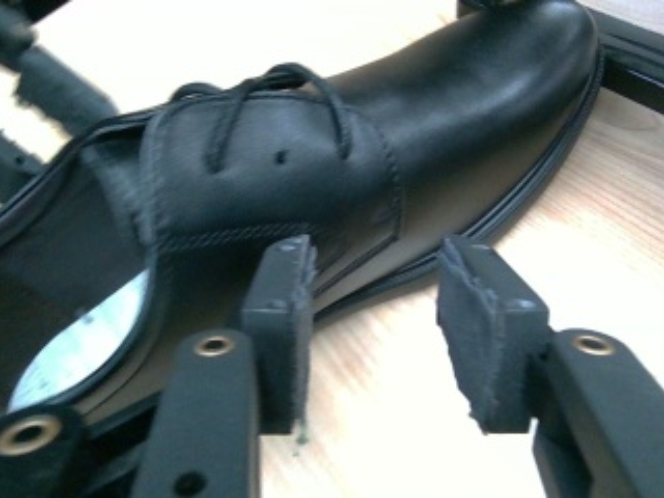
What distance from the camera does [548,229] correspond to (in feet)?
0.60

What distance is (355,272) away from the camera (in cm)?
14.7

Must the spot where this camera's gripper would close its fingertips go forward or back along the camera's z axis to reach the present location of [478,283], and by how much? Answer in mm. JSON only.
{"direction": "back", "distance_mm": 31}

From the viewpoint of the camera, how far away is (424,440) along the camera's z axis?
158 millimetres

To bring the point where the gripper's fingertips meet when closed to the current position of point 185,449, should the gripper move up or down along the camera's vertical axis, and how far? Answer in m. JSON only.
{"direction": "down", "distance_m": 0.017}

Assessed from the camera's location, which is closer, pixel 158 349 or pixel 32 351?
pixel 158 349

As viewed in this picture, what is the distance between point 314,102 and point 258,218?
0.04m

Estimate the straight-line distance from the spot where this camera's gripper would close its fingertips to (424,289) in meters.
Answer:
0.08

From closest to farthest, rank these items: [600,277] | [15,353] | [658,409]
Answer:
[658,409]
[15,353]
[600,277]

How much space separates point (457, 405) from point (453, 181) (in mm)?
79

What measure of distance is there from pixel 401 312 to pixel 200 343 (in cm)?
12.2

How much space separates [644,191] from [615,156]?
0.066 feet

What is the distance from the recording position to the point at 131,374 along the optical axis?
90mm

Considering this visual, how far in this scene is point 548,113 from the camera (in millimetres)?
168

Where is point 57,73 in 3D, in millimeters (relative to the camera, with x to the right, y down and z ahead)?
(-104, -66, 171)

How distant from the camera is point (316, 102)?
125 millimetres

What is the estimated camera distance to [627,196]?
18.1cm

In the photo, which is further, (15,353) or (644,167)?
(644,167)

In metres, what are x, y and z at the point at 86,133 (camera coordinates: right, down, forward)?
(-0.062, -0.029, 0.114)

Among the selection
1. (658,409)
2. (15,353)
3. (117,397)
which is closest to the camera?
(658,409)

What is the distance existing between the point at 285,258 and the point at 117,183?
0.168ft

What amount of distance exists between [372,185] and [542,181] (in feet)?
0.29

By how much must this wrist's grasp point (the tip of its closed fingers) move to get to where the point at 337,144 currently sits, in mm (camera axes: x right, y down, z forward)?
(-9, -35, 11)

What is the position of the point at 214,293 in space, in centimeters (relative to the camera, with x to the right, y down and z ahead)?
(-2.4, 0.9, 9.4)

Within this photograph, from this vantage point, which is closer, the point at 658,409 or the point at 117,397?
the point at 658,409

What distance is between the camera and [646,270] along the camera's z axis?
165 mm

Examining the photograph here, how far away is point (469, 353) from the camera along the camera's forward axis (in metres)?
0.09
